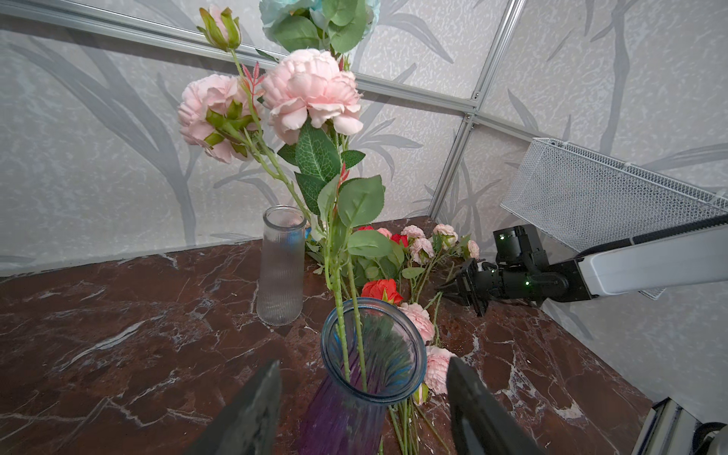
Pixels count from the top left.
Towing the long stem at x=357, y=316 and the pink bloom at x=307, y=87 away from the lens together, is the long stem at x=357, y=316 the trailing one?
Options: no | yes
Answer: no
Is 'go right' good advice for getting the gripper to the red bloom at x=380, y=289, judging by the camera view?
Options: yes | no
Answer: yes
Would the pink bloom at x=307, y=87 have a bigger row number than the long stem at x=357, y=316 in an image array where row 0 is the top?
Options: yes | no
Answer: no
Is it correct to say that the long stem at x=357, y=316 sits nearer to the camera than the pink bloom at x=307, y=87?
Options: no | yes
Answer: no
If this photo were flipped upside down, would the long stem at x=357, y=316 appear below the pink bloom at x=307, y=87?
Options: yes | no
Answer: no
